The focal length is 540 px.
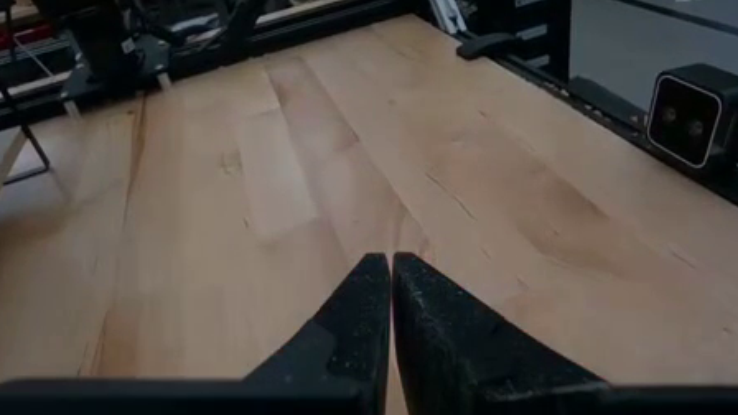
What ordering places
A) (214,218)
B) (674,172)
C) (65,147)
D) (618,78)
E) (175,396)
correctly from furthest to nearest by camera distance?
(618,78) → (65,147) → (214,218) → (674,172) → (175,396)

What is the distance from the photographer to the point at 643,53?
223.2 centimetres

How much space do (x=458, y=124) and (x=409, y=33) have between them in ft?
0.768

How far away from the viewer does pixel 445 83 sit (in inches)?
18.72

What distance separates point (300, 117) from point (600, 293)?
0.301m

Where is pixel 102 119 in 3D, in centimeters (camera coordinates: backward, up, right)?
(-55.9, 9.5, -28.7)

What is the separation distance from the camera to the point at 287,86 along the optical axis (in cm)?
53.9

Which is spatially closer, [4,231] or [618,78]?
[4,231]

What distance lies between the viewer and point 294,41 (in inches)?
25.11

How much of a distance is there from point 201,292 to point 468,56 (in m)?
0.335

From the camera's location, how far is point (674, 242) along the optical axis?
0.274m

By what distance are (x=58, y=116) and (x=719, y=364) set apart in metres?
0.647

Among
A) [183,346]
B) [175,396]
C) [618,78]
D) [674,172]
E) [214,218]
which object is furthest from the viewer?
[618,78]

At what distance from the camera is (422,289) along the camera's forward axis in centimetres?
8.9

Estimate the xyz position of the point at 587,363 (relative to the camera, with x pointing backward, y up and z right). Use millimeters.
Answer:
(-228, -65, 91)

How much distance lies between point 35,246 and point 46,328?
0.340 ft

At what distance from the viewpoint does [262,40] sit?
24.71 inches

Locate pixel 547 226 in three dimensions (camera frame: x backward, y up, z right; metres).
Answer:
(-0.300, -0.010, 0.099)

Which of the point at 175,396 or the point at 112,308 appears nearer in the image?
the point at 175,396

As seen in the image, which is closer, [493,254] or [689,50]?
[493,254]

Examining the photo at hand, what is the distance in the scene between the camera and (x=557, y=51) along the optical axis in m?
0.722

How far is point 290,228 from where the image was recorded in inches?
13.39
